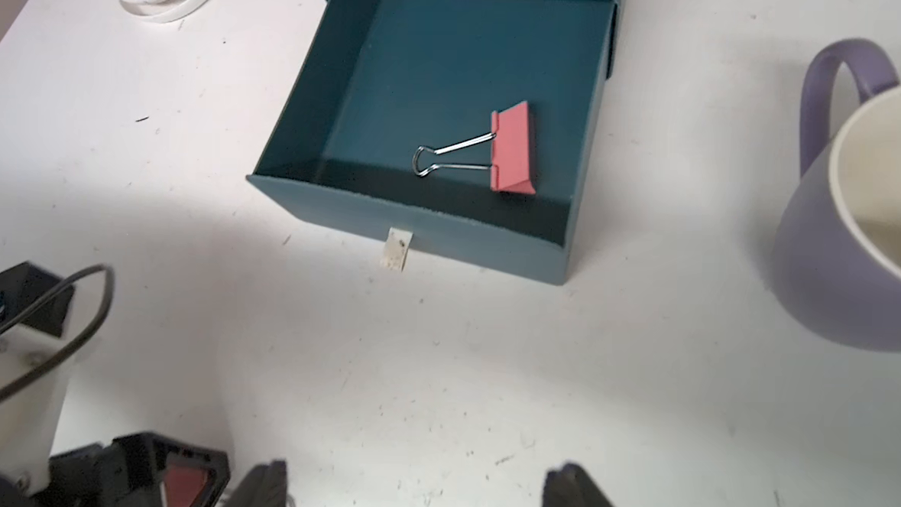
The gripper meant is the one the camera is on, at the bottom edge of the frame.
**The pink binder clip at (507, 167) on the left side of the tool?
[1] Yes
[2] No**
2

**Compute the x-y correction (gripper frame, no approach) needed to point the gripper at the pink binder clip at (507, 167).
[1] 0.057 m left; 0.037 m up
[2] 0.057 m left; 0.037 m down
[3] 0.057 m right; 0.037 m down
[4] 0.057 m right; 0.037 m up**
3

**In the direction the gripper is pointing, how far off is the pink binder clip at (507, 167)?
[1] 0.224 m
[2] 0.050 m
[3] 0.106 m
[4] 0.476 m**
1

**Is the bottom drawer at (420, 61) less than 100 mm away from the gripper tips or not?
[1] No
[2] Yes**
1

